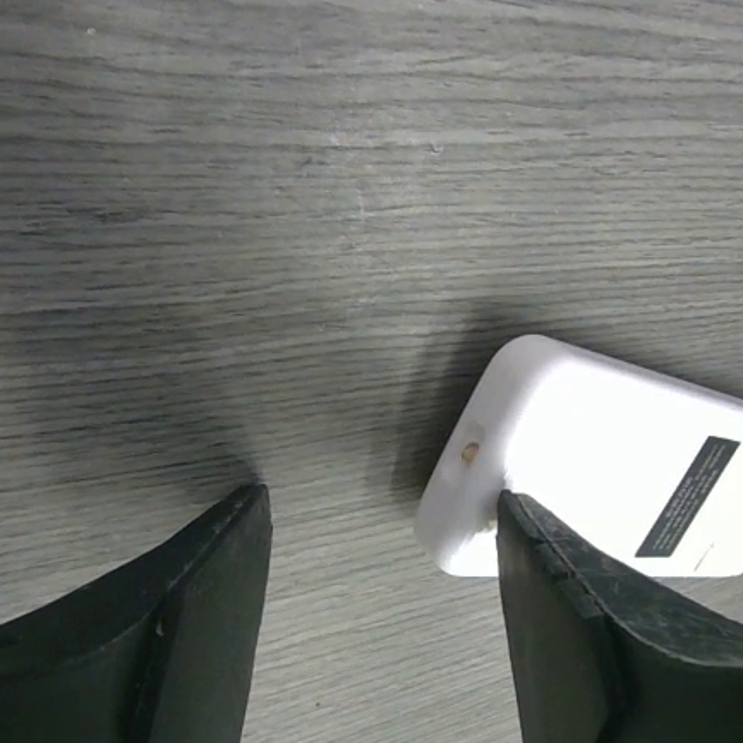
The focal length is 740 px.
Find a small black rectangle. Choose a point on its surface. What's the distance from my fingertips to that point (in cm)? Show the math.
Where the fingertips would meet: at (377, 501), depth ≈ 14.9 cm
Small black rectangle: at (694, 489), depth ≈ 19.0 cm
Ahead = object depth - fingertip depth = 19.0 - 14.9 = 4.1 cm
Right of the fingertips ≈ 8.0 cm
Down from the fingertips ≈ 0.2 cm
Distance = √(ahead² + right² + down²) = √(4.1² + 8.0² + 0.2²) = 9.0 cm
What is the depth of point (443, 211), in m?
0.138
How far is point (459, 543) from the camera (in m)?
0.158
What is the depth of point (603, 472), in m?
0.169
